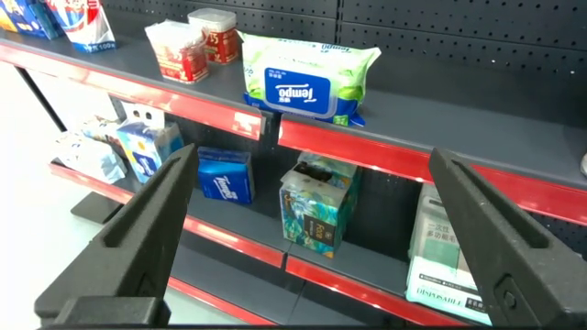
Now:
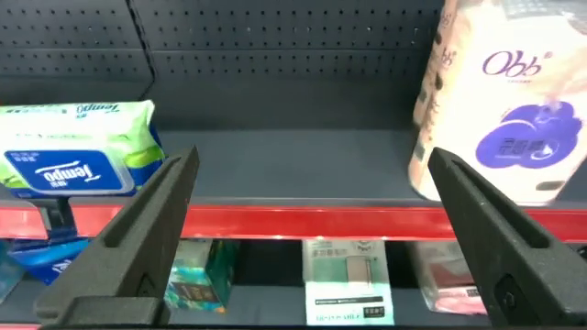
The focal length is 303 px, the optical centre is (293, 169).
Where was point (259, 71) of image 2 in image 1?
[430, 53]
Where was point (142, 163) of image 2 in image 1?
[348, 97]
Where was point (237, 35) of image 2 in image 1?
[422, 18]
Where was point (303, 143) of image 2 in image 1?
[470, 118]
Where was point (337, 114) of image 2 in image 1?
[505, 102]
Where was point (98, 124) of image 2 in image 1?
[335, 59]
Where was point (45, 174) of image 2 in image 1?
[280, 90]
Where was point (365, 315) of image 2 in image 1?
[467, 305]
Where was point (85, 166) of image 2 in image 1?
[311, 89]
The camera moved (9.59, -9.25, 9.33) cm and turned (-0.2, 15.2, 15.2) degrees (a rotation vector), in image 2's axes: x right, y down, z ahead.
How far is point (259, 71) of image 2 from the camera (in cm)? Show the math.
Same point in image 1: (430, 53)
Lens distortion: small
Corrected for the turn = (430, 53) rotated by (0.2, -15.2, -15.2) degrees = (311, 40)
Disparity in x = 311 − 259 = 52 px
Pixels from centre = 311 − 293 = 18 px
Depth = (focal length × move right − pixels from centre × move ahead) ÷ disparity = (303 × 9.59 − 18 × 9.33) ÷ 52 = (2905.77 − 167.94) ÷ 52 = 2737.83 ÷ 52 = 52.7 cm
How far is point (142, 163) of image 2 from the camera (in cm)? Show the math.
Same point in image 1: (348, 97)
Lens distortion: small
Corrected for the turn = (348, 97) rotated by (0.2, -15.2, -15.2) degrees = (247, 95)
Disparity in x = 247 − 142 = 105 px
Pixels from centre = 247 − 293 = -46 px
Depth = (focal length × move right − pixels from centre × move ahead) ÷ disparity = (303 × 9.59 − (-46) × 9.33) ÷ 105 = (2905.77 − (-429.18)) ÷ 105 = 3334.95 ÷ 105 = 31.8 cm
